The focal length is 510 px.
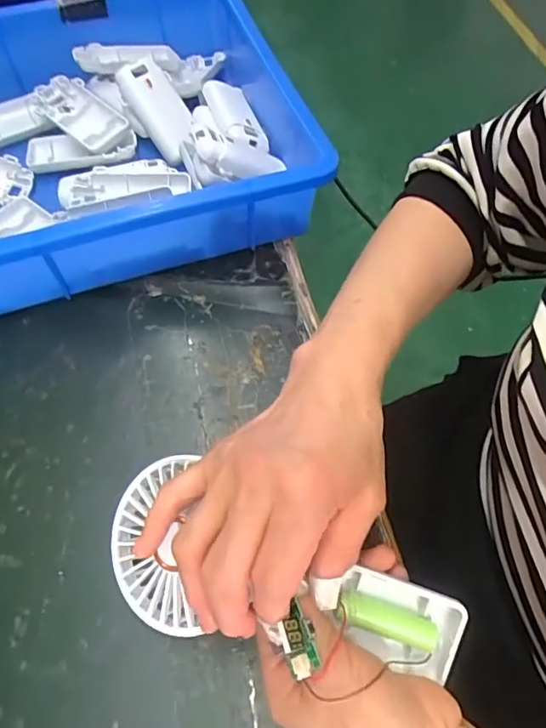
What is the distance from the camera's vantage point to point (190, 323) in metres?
0.39

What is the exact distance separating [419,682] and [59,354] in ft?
1.02

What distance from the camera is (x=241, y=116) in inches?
17.61

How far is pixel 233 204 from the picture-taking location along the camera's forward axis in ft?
1.18

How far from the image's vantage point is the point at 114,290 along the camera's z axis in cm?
40.5

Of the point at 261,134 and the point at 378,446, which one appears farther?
the point at 261,134

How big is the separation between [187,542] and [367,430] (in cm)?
9.3

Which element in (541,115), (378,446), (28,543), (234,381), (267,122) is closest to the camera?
(378,446)

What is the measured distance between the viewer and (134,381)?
37.2 centimetres

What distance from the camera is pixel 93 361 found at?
380 millimetres

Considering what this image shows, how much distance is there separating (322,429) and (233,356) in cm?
17.0

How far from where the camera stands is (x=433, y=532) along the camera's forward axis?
37.7 centimetres

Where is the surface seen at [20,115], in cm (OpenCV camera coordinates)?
(-24.9, -24.5, 50.5)

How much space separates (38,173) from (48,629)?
370 mm

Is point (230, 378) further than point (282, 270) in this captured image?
No

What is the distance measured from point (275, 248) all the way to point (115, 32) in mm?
299

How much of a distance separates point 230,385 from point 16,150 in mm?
330

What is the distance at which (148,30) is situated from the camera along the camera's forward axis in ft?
1.73

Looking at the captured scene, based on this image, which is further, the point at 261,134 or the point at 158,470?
the point at 261,134

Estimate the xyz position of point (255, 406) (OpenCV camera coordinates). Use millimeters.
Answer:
(-12, 31, 364)

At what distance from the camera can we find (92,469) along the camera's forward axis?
0.34 m

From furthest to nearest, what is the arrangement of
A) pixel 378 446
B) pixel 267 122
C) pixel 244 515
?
pixel 267 122
pixel 378 446
pixel 244 515

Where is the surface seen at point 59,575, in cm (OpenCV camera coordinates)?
(-12.8, 12.7, 30.7)
